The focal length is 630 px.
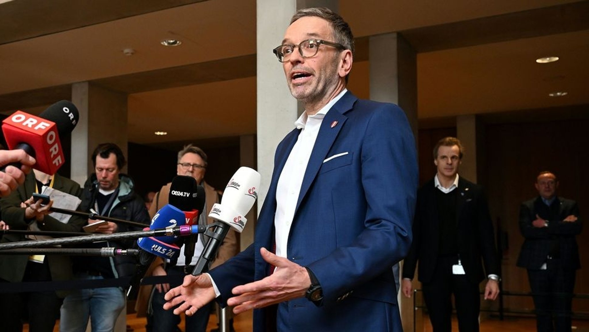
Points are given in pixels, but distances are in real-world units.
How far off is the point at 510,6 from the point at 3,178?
4570mm

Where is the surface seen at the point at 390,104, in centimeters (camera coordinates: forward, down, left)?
(165, -16, -25)

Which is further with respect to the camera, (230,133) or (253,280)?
(230,133)

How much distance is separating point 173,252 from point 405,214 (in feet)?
1.89

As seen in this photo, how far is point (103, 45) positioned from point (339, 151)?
5.21m

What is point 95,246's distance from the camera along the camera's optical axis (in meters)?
3.77

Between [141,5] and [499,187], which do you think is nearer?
[141,5]

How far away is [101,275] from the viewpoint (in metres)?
3.79

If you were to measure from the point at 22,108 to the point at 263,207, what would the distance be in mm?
8437

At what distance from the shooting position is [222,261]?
12.6ft

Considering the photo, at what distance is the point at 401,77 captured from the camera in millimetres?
5664

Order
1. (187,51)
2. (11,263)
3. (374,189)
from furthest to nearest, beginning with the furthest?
(187,51) > (11,263) > (374,189)

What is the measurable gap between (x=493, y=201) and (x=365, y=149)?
9.75 meters

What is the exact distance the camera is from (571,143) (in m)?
10.4

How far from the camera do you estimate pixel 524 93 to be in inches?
338

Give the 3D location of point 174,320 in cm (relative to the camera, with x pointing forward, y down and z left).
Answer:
(357, 87, 68)

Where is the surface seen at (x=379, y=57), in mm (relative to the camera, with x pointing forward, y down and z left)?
(5742, -986, -778)

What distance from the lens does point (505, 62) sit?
6996 mm

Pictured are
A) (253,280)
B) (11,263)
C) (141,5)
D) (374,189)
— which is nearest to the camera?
(374,189)

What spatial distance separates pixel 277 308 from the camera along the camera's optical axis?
1.66 metres

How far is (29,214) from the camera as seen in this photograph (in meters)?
3.05

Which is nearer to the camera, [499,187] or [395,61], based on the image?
[395,61]

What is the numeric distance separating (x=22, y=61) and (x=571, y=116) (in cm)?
806
